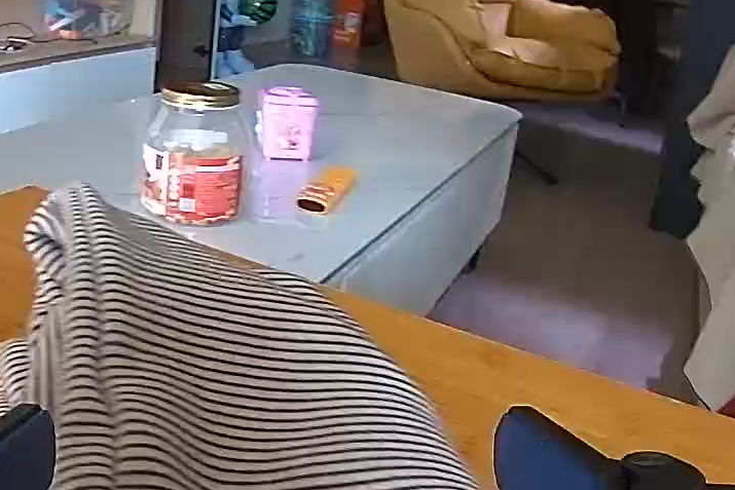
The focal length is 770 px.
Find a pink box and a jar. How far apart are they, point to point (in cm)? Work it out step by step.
Pink box: at (288, 110), depth ≈ 103.5 cm
Jar: at (196, 134), depth ≈ 79.3 cm
Gap in the image plane ≈ 12.0 cm
Depth gap = 103.5 − 79.3 = 24.2 cm
Distance = √(gap in the image plane² + depth gap²) = √(12.0² + 24.2²) = 27.0 cm
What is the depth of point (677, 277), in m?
1.813
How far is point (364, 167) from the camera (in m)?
1.065
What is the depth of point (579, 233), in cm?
204.8
